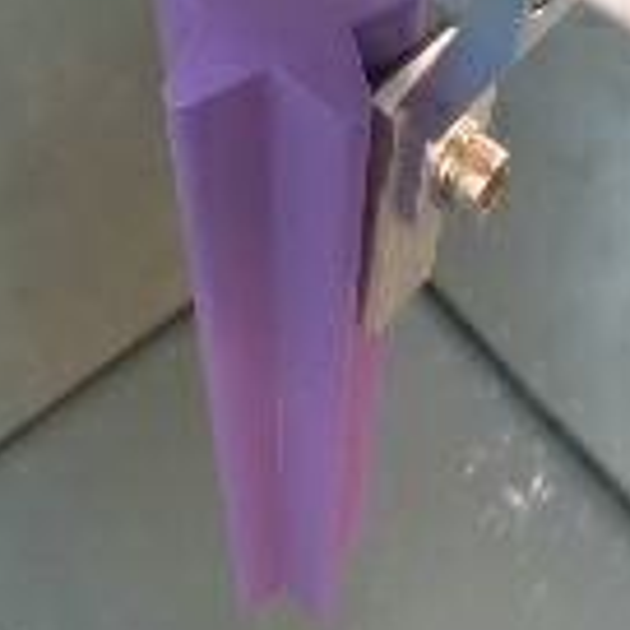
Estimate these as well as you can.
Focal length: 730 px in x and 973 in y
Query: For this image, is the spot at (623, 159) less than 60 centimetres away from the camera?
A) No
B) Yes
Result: B
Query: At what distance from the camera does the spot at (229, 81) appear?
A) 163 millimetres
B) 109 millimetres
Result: B
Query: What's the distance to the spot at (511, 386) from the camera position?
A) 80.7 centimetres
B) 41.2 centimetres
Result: B
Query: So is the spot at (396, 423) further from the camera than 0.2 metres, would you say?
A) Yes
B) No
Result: A
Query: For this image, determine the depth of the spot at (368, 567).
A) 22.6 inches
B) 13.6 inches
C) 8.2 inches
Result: B
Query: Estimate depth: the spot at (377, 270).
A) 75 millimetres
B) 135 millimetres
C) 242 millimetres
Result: B
